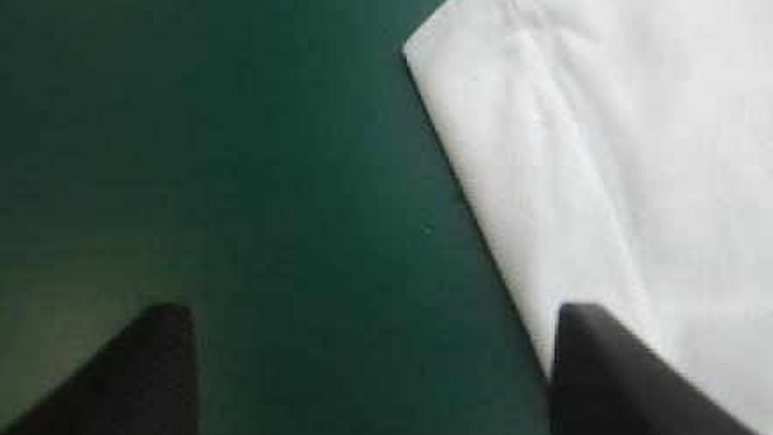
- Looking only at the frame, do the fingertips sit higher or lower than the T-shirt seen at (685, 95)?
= lower
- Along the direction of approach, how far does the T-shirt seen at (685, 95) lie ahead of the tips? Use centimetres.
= 15.4
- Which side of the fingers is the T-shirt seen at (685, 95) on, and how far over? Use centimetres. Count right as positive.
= 9.7
